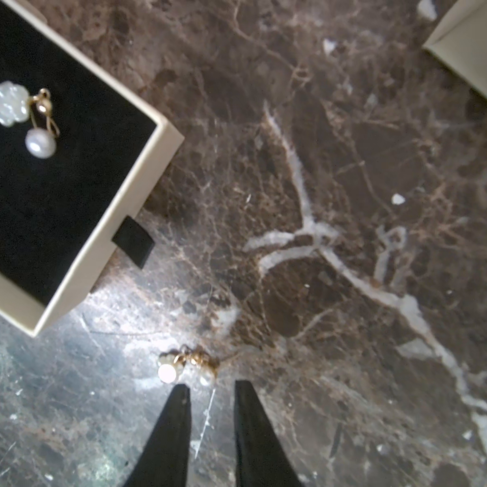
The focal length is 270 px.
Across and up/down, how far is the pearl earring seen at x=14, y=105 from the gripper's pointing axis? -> left 0.061 meters, up 0.085 meters
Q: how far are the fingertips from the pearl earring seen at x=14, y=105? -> approximately 0.109 meters
